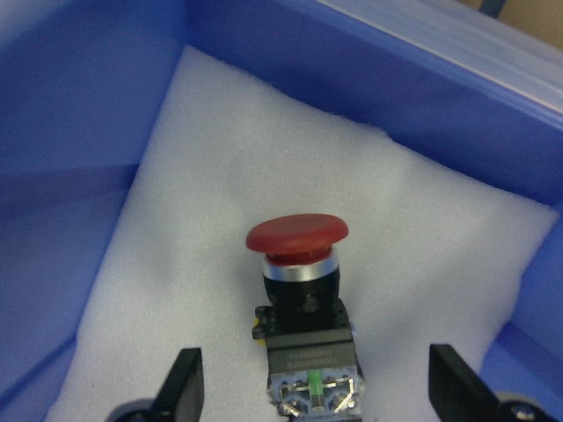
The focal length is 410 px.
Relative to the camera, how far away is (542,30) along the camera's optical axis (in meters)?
0.191

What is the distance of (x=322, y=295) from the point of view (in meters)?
0.147

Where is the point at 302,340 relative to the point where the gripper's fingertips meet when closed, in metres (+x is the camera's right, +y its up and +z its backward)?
(-0.005, 0.010, 0.010)

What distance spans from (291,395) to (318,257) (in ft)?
0.180

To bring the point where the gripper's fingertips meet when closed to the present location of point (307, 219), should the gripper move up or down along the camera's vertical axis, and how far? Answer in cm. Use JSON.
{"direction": "up", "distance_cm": 5.4}

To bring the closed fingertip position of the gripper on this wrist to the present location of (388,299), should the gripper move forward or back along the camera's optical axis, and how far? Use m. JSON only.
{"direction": "forward", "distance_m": 0.020}

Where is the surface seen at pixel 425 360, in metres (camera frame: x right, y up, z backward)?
(0.064, -0.067, -0.184)

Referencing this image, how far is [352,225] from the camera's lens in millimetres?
176

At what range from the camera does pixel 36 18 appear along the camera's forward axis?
0.086 m

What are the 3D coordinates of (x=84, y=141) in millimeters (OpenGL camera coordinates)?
(-60, 21, -124)

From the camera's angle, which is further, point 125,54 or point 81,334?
point 81,334

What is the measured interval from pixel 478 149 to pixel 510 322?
0.079 m

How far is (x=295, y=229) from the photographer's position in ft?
0.489

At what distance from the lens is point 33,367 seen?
0.503 feet

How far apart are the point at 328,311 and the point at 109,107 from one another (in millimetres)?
103

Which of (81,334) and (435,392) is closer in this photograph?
(435,392)

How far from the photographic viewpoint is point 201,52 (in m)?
0.165

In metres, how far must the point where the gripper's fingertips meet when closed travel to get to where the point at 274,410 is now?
0.046

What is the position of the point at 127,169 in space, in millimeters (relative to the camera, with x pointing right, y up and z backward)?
(-62, 17, -161)

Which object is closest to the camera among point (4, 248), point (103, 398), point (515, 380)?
point (4, 248)

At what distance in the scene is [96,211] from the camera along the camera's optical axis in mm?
150

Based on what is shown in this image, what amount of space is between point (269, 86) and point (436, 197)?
84 millimetres

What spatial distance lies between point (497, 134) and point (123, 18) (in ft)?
0.426

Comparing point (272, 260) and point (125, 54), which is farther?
point (272, 260)

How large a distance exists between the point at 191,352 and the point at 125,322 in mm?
54

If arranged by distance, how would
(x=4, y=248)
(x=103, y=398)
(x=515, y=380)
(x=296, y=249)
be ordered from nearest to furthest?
(x=4, y=248) < (x=296, y=249) < (x=515, y=380) < (x=103, y=398)

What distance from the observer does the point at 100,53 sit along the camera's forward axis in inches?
4.43
